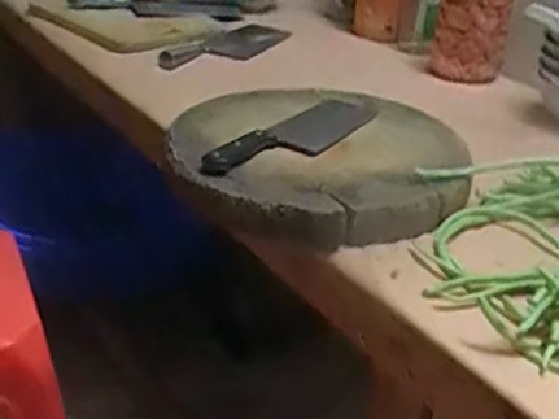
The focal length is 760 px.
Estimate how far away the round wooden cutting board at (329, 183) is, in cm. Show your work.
Edge pixels: (165, 157), (471, 157)
True size: about 36.1 cm
Size in pixels = 471 - 165 = 306 px
Depth = focal length * true size / size in pixels = 760 * 36.1 / 306 = 89.7 cm
